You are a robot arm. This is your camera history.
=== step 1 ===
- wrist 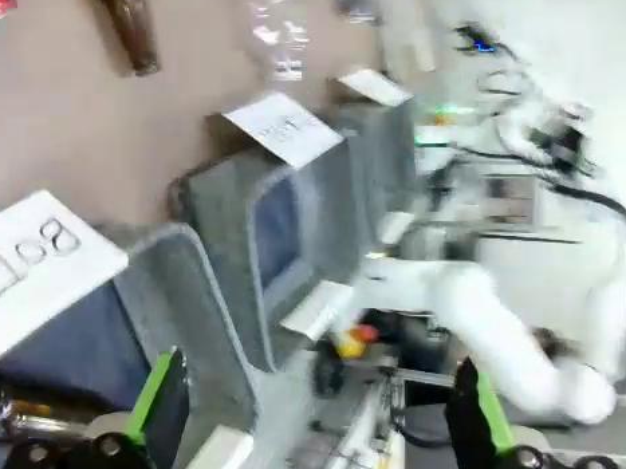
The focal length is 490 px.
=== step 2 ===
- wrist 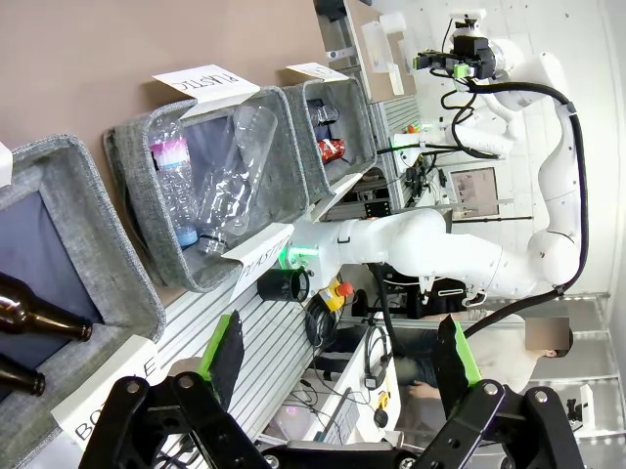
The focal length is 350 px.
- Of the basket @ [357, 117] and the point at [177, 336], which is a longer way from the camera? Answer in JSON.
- {"estimate": "basket @ [357, 117]"}
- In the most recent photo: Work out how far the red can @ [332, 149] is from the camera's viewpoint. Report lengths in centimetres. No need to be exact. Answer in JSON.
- {"estimate_cm": 80}
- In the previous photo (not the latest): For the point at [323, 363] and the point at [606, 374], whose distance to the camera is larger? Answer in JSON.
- {"estimate": "point at [323, 363]"}
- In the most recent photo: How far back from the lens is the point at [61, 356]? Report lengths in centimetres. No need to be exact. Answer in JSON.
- {"estimate_cm": 30}
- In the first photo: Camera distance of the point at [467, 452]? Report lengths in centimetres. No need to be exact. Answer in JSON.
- {"estimate_cm": 11}
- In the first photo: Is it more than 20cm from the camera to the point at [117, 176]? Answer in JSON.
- {"estimate": true}
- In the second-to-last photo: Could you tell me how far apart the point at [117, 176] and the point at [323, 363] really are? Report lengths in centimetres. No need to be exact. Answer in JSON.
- {"estimate_cm": 86}
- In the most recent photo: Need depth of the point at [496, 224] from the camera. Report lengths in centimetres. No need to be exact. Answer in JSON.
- {"estimate_cm": 313}
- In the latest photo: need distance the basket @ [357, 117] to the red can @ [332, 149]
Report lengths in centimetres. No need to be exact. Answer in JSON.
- {"estimate_cm": 12}
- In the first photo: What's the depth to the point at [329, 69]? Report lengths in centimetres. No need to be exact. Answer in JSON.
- {"estimate_cm": 83}
